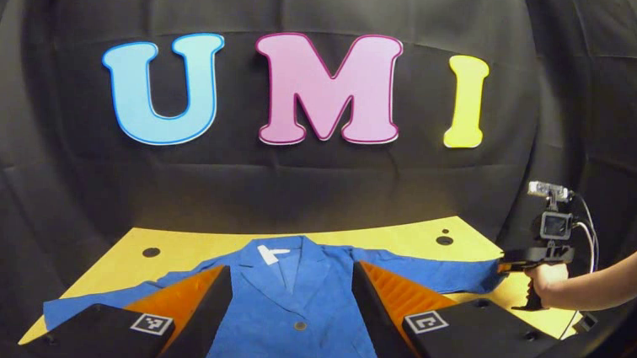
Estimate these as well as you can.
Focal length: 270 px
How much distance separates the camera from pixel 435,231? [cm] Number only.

73.2

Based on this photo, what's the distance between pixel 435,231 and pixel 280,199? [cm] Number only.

46.2

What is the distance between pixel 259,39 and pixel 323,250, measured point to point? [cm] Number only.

57.9

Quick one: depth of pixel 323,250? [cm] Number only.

64.4

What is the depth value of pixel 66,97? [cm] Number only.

48.3

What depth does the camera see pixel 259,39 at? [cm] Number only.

50.1

